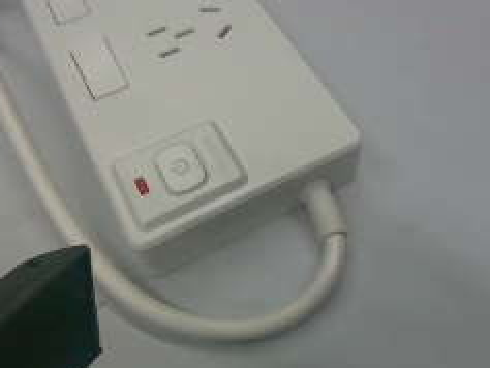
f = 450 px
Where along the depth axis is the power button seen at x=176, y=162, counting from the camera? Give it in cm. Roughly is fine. About 15 cm from the camera.
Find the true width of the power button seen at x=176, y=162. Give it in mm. roughly 13 mm
